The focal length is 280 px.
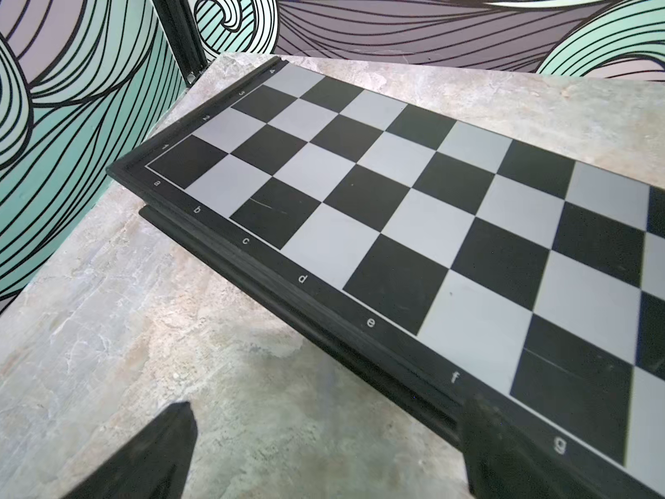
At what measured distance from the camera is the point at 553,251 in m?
0.148

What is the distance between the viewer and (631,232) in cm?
15.4

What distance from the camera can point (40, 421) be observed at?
14.1cm

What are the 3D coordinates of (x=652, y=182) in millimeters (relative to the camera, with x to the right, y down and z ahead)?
(253, -50, 229)

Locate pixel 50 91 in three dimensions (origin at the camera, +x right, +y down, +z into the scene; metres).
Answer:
(-0.245, -0.128, 0.238)

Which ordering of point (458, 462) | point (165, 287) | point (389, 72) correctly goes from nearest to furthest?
point (458, 462) → point (165, 287) → point (389, 72)

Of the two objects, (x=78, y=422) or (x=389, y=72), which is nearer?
(x=78, y=422)

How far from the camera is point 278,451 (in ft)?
0.439

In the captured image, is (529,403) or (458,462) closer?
(529,403)

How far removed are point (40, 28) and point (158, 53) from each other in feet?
0.437

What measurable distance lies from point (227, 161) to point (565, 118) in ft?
1.031

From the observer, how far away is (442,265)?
5.66 inches

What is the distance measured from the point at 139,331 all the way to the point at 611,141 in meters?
0.401

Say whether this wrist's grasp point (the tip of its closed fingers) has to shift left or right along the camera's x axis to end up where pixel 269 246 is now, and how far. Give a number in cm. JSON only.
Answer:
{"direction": "left", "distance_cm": 3.2}

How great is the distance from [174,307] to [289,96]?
175 mm

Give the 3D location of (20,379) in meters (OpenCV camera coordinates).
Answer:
(-0.177, 0.069, 0.152)

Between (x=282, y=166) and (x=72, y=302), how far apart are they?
15.9 cm

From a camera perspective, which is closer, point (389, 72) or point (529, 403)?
point (529, 403)

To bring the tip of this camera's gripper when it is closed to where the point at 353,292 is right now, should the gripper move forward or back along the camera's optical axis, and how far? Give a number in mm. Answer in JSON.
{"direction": "forward", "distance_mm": 42}

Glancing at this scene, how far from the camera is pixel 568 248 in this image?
0.149 m

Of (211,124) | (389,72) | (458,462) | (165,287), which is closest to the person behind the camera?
(458,462)

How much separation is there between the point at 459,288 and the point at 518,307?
1.03 inches

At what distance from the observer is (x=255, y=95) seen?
0.232 m

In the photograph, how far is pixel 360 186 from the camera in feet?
0.575

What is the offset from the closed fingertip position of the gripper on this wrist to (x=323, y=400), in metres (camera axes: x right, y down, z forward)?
(-0.003, 0.022, 0.051)

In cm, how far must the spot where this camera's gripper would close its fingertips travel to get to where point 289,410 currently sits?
5.8

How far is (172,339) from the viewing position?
163 mm
